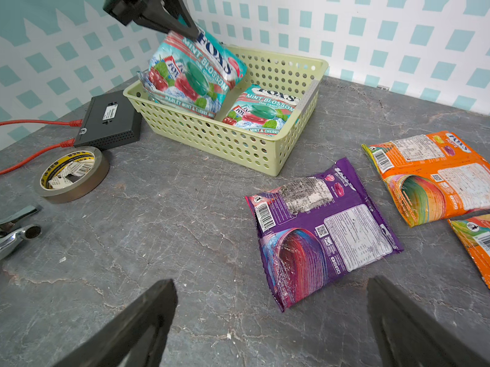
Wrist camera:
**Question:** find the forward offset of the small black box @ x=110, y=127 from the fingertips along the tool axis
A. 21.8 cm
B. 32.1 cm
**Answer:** B. 32.1 cm

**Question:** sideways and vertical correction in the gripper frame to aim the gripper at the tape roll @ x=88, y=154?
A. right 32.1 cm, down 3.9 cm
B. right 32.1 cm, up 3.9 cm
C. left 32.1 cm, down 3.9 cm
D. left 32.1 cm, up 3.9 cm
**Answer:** C. left 32.1 cm, down 3.9 cm

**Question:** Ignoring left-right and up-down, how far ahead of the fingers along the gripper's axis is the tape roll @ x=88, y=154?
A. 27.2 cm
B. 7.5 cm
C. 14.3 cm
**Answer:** A. 27.2 cm

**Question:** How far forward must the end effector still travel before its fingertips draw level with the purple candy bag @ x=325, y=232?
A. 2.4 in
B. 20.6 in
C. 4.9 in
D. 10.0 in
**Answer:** C. 4.9 in

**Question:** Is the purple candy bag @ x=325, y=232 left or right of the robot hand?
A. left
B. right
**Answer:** B. right

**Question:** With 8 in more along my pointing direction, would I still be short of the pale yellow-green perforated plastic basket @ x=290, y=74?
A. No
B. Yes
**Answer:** B. Yes

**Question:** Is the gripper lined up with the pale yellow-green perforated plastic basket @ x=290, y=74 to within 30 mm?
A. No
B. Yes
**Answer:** A. No

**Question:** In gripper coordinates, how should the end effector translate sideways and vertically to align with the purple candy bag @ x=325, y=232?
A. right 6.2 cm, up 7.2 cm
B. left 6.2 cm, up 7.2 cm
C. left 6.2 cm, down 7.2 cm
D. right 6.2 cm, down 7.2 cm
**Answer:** D. right 6.2 cm, down 7.2 cm

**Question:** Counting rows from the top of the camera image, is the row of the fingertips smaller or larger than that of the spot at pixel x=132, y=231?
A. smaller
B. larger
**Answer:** B. larger

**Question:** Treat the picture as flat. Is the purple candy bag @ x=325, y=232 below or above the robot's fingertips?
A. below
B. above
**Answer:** B. above

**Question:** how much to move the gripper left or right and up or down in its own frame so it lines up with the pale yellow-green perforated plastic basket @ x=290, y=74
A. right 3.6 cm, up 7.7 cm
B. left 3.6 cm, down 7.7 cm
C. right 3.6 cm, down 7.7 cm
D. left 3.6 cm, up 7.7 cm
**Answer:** A. right 3.6 cm, up 7.7 cm

